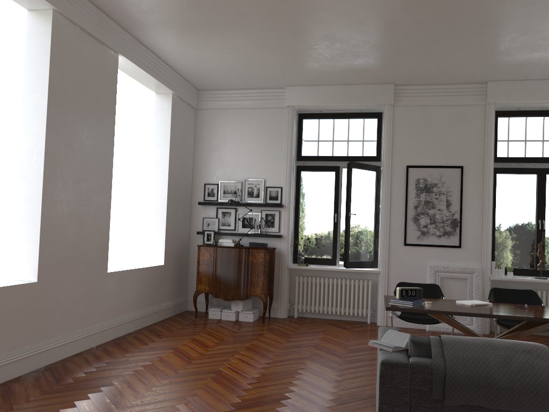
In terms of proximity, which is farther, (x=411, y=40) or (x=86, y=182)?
(x=411, y=40)

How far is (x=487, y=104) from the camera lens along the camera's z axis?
761 centimetres

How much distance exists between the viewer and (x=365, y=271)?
790 centimetres

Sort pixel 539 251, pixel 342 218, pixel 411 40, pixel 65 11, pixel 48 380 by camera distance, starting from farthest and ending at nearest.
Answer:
pixel 342 218, pixel 539 251, pixel 411 40, pixel 65 11, pixel 48 380

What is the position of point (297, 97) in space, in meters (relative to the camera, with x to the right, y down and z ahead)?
(0.39, -2.04, 8.15)

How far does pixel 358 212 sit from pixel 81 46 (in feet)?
15.6

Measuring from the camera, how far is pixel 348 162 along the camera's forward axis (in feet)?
27.3

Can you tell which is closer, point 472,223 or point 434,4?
point 434,4

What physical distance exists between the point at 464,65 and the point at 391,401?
5425 millimetres

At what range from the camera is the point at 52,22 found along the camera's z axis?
4844 millimetres

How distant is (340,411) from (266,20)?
438 cm

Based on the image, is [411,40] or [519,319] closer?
[519,319]

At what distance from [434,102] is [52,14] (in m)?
5.69

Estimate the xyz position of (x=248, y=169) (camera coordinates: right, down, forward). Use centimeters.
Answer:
(-46, -83, 842)

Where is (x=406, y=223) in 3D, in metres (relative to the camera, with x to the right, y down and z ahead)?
(2.17, 0.12, 7.80)

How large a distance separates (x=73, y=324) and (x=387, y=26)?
199 inches

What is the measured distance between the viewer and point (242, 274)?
301 inches

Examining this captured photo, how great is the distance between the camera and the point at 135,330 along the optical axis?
6722mm

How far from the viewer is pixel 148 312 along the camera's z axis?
7081mm

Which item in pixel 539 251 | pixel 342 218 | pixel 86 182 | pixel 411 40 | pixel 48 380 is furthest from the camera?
pixel 342 218

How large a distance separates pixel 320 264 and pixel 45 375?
4879mm

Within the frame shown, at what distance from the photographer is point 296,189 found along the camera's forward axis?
8493 mm

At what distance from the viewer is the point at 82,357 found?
526 centimetres
